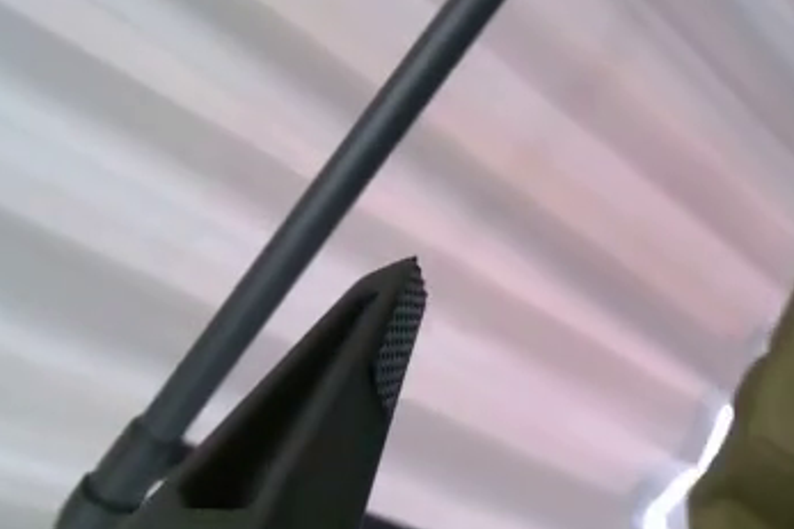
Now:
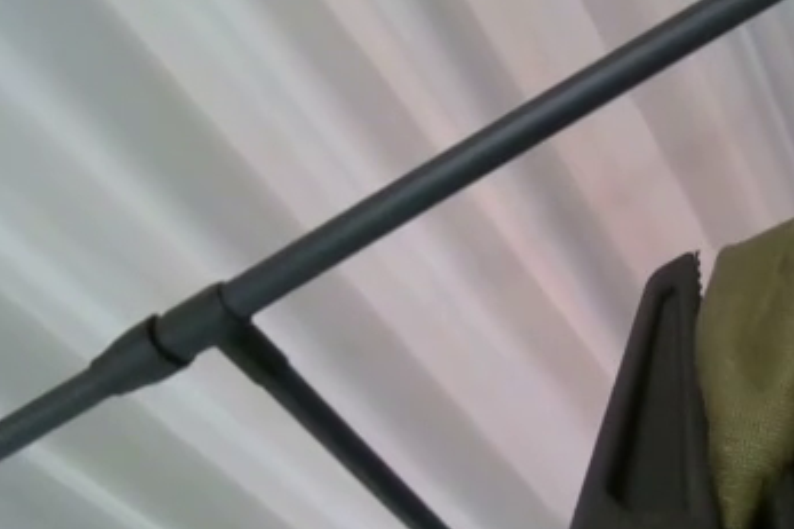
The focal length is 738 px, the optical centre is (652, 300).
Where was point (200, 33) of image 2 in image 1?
[44, 163]
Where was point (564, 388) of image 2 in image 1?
[554, 361]
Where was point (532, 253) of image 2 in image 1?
[469, 247]
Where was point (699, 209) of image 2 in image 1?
[612, 142]
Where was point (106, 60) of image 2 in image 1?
out of view
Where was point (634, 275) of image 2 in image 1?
[577, 230]
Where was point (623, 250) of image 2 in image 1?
[556, 210]
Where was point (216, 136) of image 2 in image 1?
[110, 258]
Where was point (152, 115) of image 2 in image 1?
[36, 263]
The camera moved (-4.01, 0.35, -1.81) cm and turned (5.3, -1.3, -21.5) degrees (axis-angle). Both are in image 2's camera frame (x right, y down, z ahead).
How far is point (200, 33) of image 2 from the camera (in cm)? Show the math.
In image 1: (44, 163)
Lens distortion: too large to triangulate
Estimated depth ≈ 94.3 cm
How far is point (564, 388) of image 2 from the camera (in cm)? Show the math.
In image 1: (554, 361)
Lens distortion: small
With the camera's turn undone = (554, 361) rotated by (-5.3, 1.3, 21.5) degrees = (541, 391)
Parallax in x = 541 - 564 = -23 px
Pixels from centre = 541 - 652 = -111 px
Depth = (focal length · move right - pixels from centre · move ahead) / parallax = (738 · (-4.01) - (-111) · (-1.81)) / (-23) = (-2959.38 - 200.91) / (-23) = -3160.29 / (-23) = 137.4 cm
